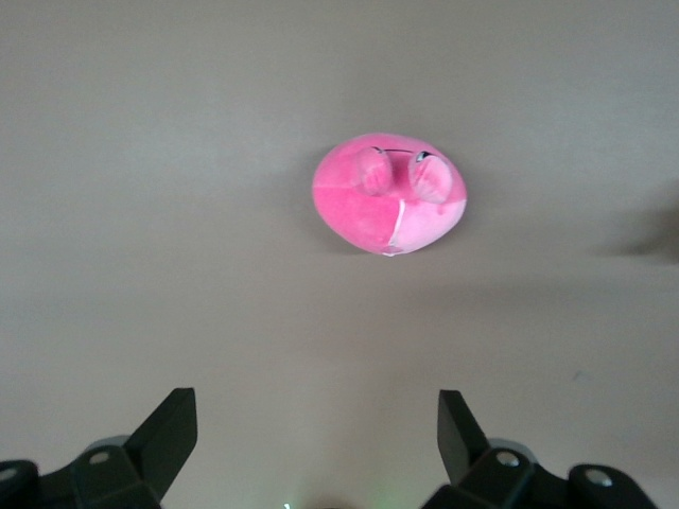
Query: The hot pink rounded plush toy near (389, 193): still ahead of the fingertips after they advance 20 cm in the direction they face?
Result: yes
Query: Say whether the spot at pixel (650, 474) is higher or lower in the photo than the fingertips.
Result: lower
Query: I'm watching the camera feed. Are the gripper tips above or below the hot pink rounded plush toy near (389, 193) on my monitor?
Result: below
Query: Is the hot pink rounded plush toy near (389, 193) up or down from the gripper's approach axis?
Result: up
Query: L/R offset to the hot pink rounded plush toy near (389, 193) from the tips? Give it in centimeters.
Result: right 6.2 cm
